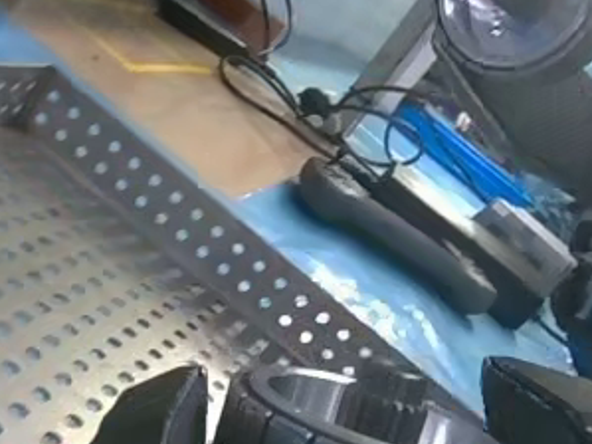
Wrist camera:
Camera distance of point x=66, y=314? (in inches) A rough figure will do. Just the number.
12
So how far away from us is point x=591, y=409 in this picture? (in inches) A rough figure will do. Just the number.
3
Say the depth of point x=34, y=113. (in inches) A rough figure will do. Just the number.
17
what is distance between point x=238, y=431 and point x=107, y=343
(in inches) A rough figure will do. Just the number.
9
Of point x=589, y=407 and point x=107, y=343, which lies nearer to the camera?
point x=589, y=407
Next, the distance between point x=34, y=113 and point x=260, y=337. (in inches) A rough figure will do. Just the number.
7
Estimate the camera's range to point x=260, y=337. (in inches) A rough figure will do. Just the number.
15
